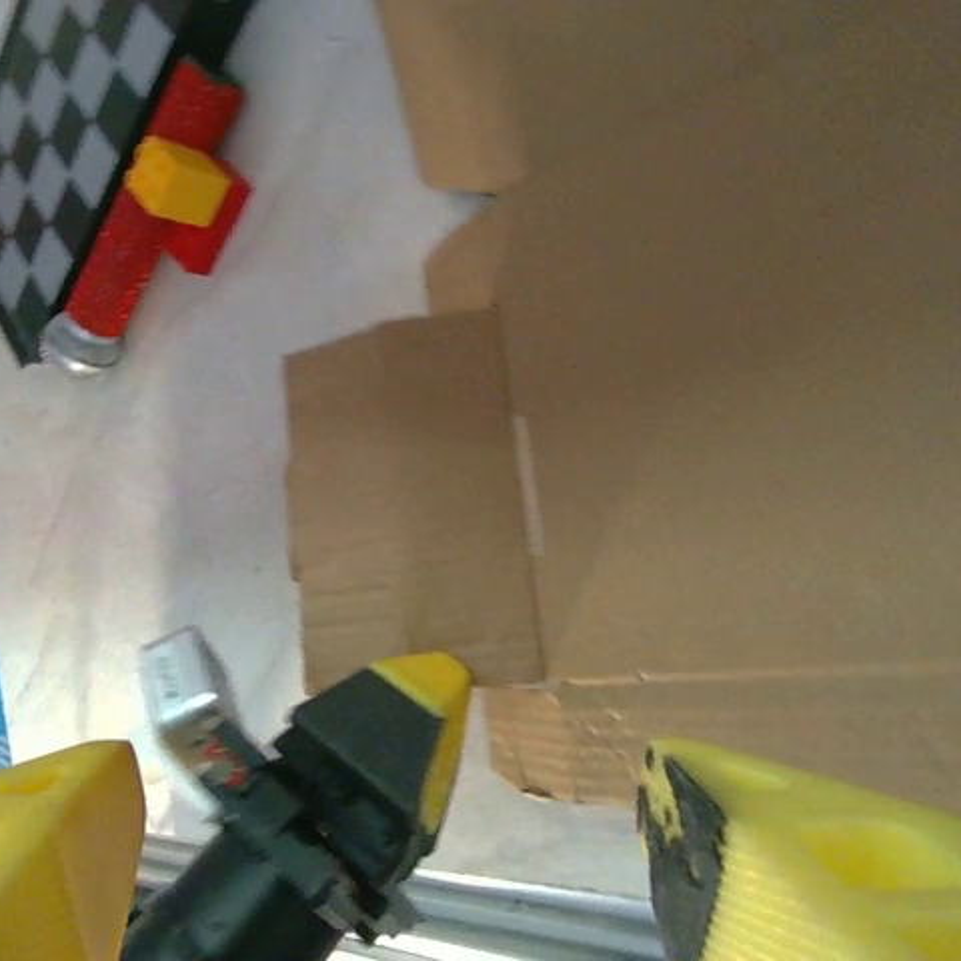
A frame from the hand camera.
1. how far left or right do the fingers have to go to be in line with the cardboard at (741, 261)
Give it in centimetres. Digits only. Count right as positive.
12.6
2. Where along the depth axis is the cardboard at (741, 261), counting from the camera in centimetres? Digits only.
27.4
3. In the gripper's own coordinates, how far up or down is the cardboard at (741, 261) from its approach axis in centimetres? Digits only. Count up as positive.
2.1
